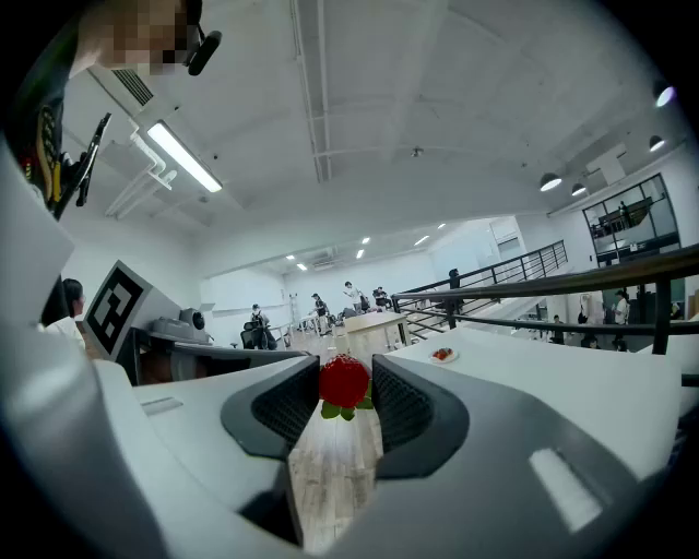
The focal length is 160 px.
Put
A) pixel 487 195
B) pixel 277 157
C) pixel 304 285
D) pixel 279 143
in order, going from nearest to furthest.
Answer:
pixel 279 143
pixel 277 157
pixel 487 195
pixel 304 285

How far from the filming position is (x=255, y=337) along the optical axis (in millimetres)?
2909

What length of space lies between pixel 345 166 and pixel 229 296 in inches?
158.47

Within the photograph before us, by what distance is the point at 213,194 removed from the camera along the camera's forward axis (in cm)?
221.8

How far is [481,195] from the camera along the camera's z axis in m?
3.092

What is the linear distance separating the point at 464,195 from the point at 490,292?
3.450m

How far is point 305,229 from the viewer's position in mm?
2815

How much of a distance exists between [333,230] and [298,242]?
654 mm

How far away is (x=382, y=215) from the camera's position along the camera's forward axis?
292.5cm

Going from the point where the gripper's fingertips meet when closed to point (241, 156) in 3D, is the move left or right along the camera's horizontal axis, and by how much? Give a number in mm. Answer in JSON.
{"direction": "left", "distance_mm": 1585}

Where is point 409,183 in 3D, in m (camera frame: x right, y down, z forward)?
(1.215, -1.868, 2.953)

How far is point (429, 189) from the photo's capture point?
2986mm

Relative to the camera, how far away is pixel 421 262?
19.192ft

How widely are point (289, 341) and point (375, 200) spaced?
16.187ft

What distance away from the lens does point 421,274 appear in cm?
587.5

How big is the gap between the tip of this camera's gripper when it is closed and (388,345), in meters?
3.249

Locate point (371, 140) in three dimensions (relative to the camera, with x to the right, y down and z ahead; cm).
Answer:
(38.5, -227.0, 226.4)

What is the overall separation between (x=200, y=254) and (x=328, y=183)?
2.923 m

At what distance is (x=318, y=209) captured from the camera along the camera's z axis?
2844mm

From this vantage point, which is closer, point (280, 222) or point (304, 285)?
point (280, 222)

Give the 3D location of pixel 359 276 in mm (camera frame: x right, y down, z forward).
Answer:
(397, 13, 5851)

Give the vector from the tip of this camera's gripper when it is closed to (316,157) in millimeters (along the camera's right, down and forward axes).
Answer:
(-516, -1962, 2174)

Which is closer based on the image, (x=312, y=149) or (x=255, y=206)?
(x=312, y=149)

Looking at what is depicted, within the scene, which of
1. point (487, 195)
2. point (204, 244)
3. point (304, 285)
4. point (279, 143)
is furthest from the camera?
point (304, 285)

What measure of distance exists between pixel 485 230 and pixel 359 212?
5257mm

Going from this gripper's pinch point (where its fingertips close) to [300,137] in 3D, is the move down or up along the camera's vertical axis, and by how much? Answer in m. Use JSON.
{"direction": "up", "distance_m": 2.086}

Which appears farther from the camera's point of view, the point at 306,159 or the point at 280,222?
the point at 280,222
